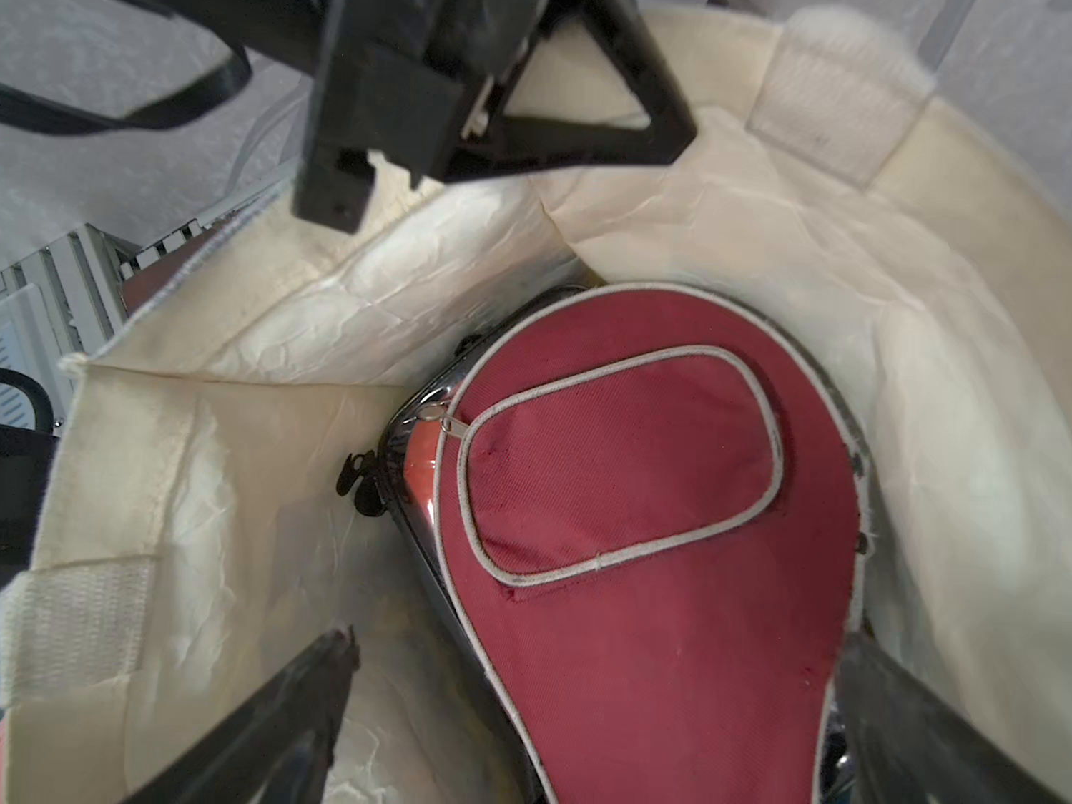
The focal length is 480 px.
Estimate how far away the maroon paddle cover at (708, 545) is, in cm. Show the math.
True span ≈ 18.8 cm
Endpoints: (439, 545), (855, 545)
Span in pixels = 855 − 439 = 416 px
Distance from the camera = focal length × true span ÷ span in pixels = 480 × 18.8 ÷ 416 = 21.7 cm
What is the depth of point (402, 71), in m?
0.081
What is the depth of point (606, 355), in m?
0.233
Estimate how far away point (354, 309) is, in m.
0.175
